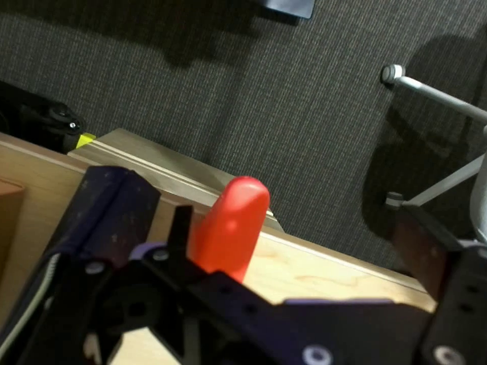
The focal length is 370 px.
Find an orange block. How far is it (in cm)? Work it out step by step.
Location: (233, 228)
Edges: (204, 216), (259, 234)
Size in the image = sqrt((259 - 204)^2 + (234 - 216)^2) = 58 px
True size: about 4.6 cm
Distance = focal length * true size / size in the image = 370 * 4.6 / 58 = 29.3 cm
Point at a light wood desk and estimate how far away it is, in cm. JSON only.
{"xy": [337, 269], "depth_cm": 33.2}
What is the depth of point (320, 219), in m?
1.156
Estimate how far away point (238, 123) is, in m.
1.056
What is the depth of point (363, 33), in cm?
102.6
